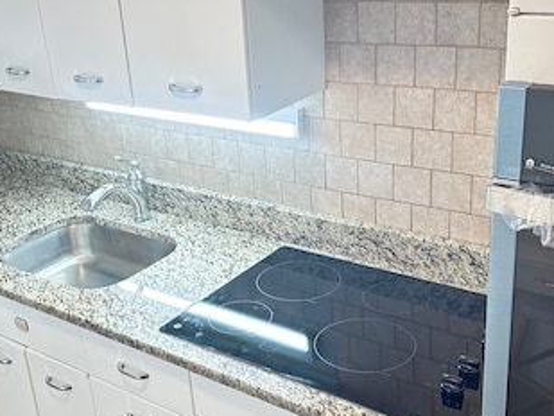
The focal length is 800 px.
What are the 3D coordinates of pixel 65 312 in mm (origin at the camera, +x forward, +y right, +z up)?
(2015, -546, -271)

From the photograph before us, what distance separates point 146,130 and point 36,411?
933 mm

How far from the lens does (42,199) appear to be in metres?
2.76

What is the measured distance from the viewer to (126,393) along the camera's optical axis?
2.02m

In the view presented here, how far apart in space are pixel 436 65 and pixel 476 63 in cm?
9

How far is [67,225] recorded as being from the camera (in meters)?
2.63

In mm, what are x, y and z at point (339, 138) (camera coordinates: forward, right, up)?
(2119, 160, 179)

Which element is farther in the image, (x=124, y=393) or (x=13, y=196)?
(x=13, y=196)

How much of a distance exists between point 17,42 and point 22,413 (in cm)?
111

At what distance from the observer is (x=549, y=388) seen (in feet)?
4.12

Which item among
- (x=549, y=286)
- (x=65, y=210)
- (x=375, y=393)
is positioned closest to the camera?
(x=549, y=286)

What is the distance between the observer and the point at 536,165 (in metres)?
1.15

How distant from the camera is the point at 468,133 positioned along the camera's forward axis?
6.25ft

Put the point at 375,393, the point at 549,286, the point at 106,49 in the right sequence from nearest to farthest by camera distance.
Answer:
the point at 549,286
the point at 375,393
the point at 106,49

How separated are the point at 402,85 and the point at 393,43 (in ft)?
0.33

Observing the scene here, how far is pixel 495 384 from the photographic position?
1.30 metres

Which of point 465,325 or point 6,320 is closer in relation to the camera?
point 465,325

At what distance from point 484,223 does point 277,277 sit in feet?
1.78

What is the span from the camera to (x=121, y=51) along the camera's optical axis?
1984mm

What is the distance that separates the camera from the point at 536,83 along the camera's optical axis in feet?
3.72

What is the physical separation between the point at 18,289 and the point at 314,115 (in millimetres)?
933

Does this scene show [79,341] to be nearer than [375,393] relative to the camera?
No

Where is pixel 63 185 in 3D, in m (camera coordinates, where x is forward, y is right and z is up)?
(2.84, -0.77, 0.08)
